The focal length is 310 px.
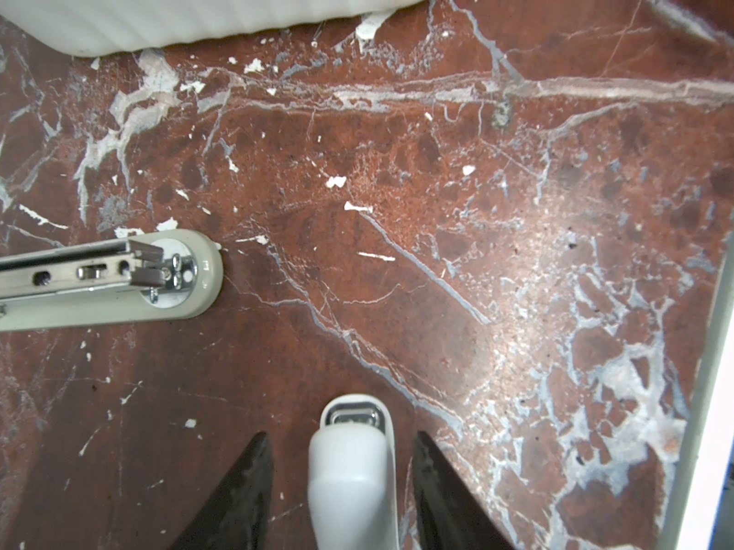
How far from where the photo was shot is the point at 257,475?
77 mm

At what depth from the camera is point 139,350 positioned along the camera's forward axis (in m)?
0.134

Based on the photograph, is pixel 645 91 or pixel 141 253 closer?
pixel 141 253

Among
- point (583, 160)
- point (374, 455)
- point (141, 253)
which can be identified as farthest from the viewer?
point (583, 160)

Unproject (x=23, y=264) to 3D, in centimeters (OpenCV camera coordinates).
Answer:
(-13.8, -0.4, 11.3)

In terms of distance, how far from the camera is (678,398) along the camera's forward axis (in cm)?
12.1

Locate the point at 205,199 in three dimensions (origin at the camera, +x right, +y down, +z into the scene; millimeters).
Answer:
(-75, -33, 138)

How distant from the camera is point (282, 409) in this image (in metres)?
0.128

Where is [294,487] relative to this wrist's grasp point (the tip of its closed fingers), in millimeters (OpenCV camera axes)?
(-22, 31, 31)

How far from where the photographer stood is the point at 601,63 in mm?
133

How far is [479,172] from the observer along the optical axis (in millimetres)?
132

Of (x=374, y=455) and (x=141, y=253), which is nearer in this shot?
(x=374, y=455)

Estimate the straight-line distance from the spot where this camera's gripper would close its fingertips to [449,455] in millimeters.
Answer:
51

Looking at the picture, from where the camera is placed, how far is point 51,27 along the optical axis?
0.397ft

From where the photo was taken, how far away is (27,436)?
0.133m

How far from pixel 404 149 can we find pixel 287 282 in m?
0.074

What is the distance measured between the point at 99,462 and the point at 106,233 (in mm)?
98

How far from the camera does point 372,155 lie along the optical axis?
135 mm

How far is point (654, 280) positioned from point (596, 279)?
0.064 ft

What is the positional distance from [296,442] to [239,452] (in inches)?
1.01

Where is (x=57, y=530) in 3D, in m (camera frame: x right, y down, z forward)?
(-0.140, 0.108, 0.129)

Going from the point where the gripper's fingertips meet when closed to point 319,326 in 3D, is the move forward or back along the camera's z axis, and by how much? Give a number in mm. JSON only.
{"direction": "forward", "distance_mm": 36}

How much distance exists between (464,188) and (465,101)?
35 mm

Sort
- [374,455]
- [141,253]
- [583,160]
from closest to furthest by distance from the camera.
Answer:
[374,455] < [141,253] < [583,160]

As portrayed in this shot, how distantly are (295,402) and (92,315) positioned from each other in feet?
0.326

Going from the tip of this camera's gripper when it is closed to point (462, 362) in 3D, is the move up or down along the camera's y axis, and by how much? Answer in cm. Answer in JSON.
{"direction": "up", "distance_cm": 1.8}
